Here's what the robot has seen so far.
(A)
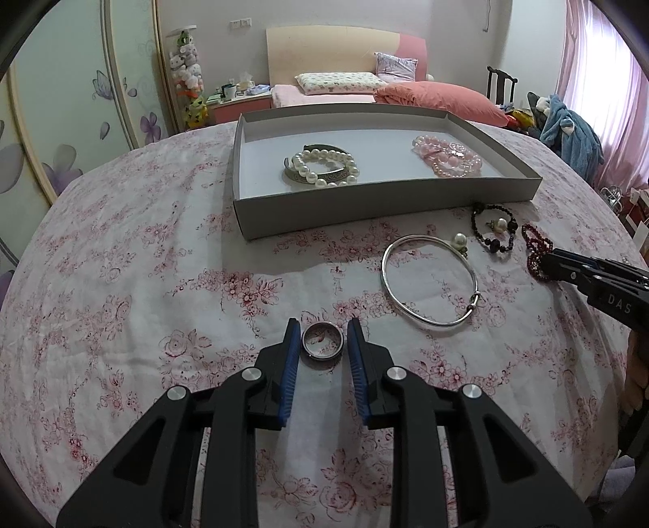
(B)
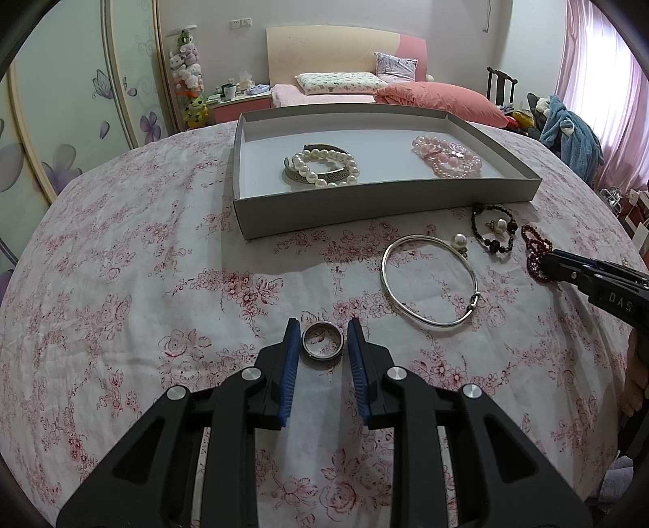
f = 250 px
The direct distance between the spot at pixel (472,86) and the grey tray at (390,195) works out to 3198 millimeters.
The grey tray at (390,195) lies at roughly 169 millimeters from the camera.
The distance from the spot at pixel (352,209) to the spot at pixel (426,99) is 1235 millimeters.
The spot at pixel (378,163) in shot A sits 242 millimeters from the camera.
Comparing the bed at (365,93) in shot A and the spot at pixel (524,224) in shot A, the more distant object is the bed at (365,93) in shot A.
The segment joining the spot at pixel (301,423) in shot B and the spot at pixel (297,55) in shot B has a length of 2293 millimeters.
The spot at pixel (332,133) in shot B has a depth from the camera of 290 millimeters.
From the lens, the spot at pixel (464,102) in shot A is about 989 millimeters away.
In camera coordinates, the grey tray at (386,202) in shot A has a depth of 175 millimeters.
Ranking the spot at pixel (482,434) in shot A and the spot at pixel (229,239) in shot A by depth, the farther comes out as the spot at pixel (229,239) in shot A.
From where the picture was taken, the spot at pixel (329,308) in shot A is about 139 millimeters away.
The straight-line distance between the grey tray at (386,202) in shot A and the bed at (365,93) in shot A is 1838 millimeters.
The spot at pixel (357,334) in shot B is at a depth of 105 millimeters.
